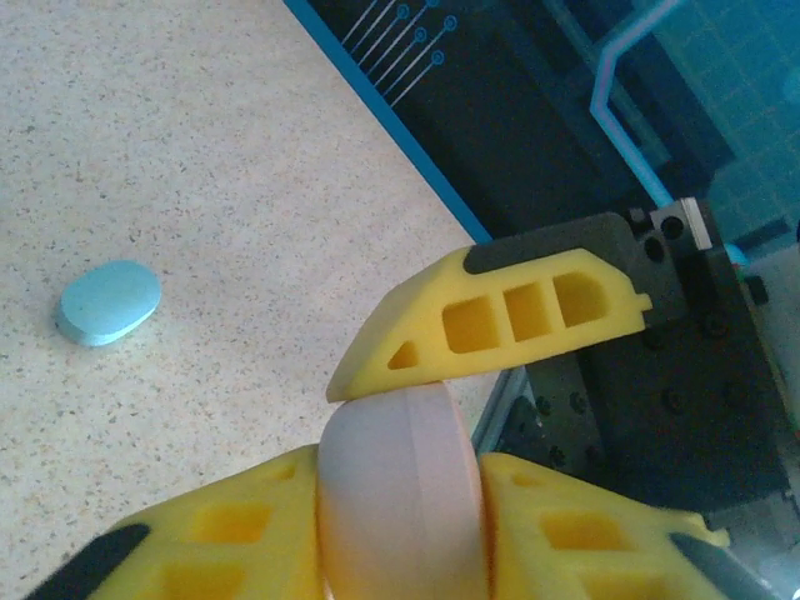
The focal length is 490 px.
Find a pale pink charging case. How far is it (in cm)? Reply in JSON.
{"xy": [400, 488], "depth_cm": 7.0}
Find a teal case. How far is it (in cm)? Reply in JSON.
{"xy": [109, 300], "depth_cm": 28.6}
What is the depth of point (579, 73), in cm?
57.7
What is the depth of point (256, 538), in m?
0.070
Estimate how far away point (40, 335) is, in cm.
27.7
